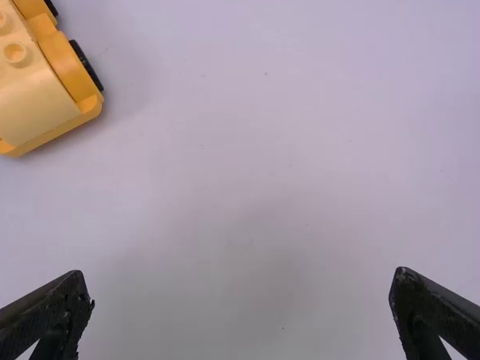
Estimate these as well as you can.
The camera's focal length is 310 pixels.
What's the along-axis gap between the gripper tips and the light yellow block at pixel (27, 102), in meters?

Approx. 0.054 m.

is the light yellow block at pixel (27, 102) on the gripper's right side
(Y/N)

N

